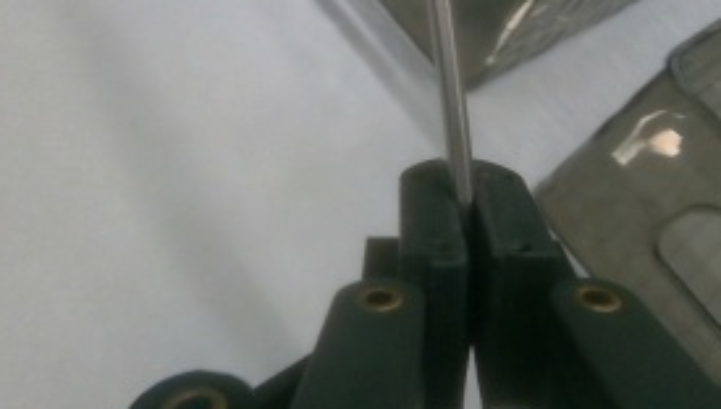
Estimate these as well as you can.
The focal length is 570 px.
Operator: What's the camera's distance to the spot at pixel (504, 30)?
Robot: Roughly 182 millimetres
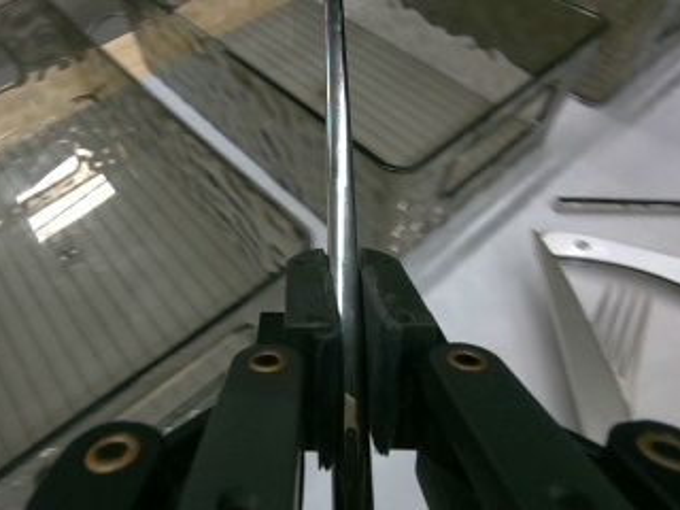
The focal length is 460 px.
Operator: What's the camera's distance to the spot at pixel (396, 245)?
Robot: Roughly 232 millimetres
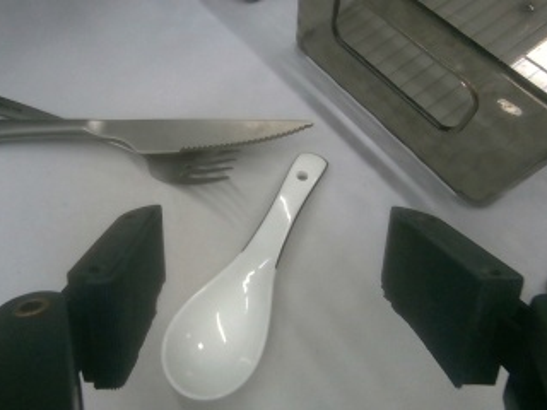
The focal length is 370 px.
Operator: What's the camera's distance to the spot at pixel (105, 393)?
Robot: Roughly 166 millimetres
